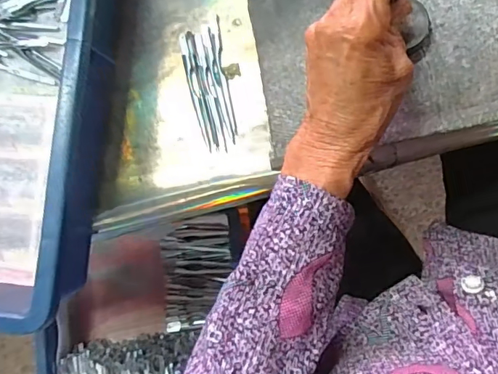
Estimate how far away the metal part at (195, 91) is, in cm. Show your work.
Endpoints: (185, 32), (210, 151)
Real size ~ 10.8 cm
Size in pixels = sqrt((210 - 185)**2 + (151 - 32)**2) = 122 px
Focal length ~ 470 px
Distance = focal length * real size / size in pixels = 470 * 10.8 / 122 = 41.6 cm
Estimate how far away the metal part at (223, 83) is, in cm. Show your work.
Endpoints: (215, 16), (232, 145)
Real size ~ 11.5 cm
Size in pixels = sqrt((232 - 215)**2 + (145 - 16)**2) = 130 px
Distance = focal length * real size / size in pixels = 470 * 11.5 / 130 = 41.6 cm
